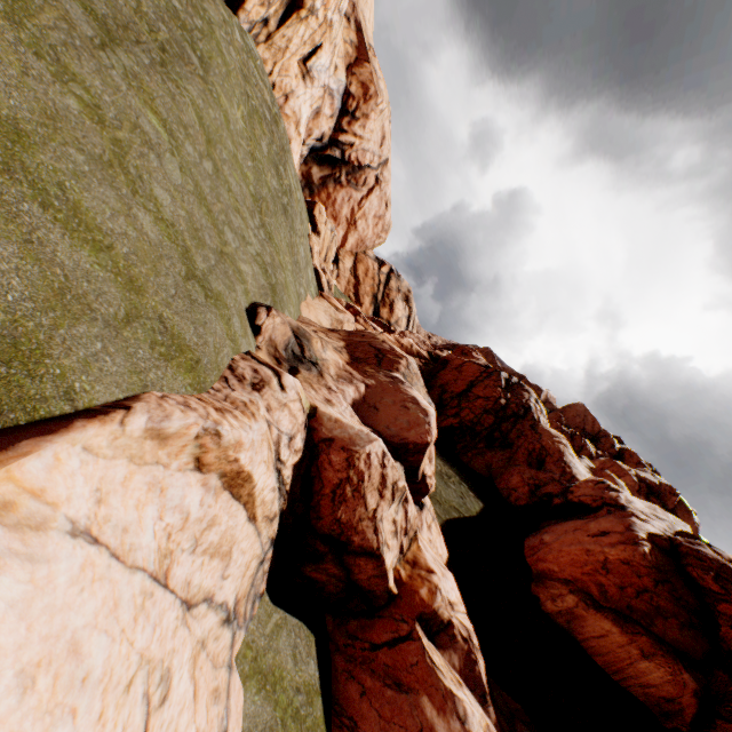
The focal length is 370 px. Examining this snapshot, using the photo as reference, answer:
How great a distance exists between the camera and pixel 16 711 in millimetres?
3340

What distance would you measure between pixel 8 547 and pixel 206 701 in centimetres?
554

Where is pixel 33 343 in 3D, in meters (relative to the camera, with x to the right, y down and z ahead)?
(-5.12, -0.34, 5.64)

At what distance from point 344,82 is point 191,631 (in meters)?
49.8

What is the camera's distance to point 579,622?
60.8 ft

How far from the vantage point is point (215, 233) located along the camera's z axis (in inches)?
512

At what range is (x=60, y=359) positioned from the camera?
19.3 feet

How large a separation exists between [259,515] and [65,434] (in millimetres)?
5470

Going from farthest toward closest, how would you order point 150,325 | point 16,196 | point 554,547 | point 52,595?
point 554,547 > point 150,325 > point 16,196 > point 52,595

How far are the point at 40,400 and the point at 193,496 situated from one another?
3.12 metres

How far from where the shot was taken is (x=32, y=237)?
20.6 feet

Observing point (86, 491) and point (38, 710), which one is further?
point (86, 491)

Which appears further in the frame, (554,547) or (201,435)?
(554,547)

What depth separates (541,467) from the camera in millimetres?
33844

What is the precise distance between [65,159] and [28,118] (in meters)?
0.80

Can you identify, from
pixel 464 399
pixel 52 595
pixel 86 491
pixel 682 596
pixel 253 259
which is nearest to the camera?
pixel 52 595

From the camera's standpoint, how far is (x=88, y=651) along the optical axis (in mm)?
4227

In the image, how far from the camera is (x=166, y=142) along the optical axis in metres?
11.7

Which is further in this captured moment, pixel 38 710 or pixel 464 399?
pixel 464 399

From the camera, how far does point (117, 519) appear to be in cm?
538

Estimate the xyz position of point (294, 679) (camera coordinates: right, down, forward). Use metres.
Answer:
(-1.91, 8.39, 9.78)

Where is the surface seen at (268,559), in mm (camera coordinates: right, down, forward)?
(-2783, 5516, 10414)

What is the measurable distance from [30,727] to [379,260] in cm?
6530
